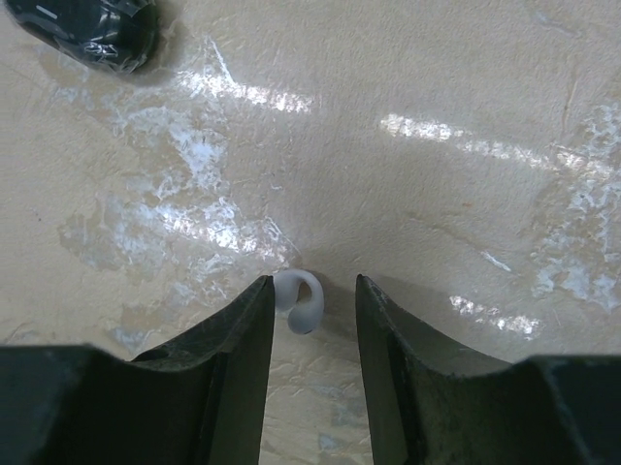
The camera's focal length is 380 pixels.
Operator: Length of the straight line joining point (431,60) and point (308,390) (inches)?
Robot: 5.8 inches
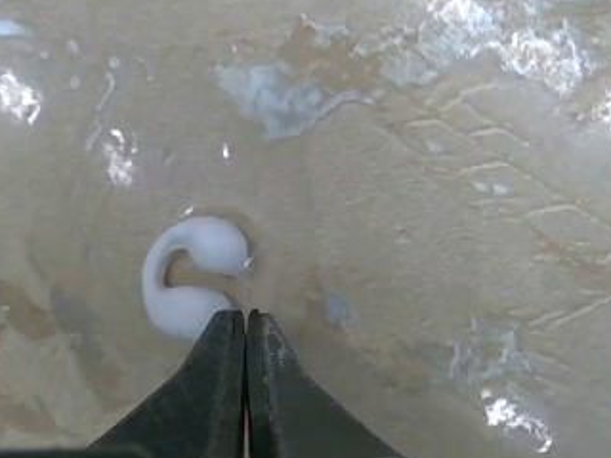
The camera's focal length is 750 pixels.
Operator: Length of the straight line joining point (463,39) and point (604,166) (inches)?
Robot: 1.5 inches
